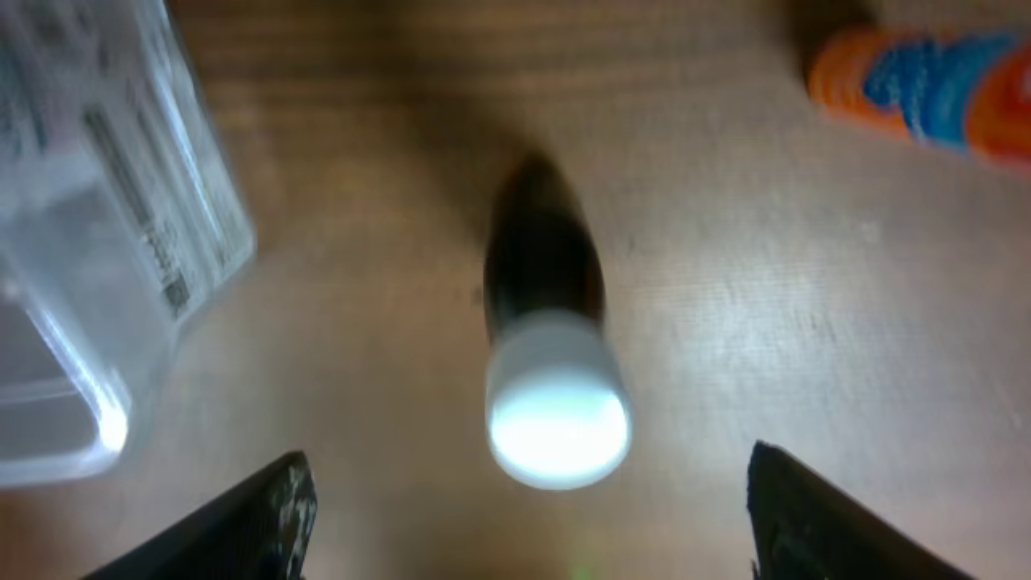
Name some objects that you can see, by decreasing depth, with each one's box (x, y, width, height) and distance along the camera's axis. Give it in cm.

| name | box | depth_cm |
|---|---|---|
| clear plastic container | [0, 0, 255, 487] | 12.9 |
| orange and blue bottle | [809, 29, 222, 140] | 11.5 |
| black bottle with white cap | [483, 156, 148, 334] | 10.0 |

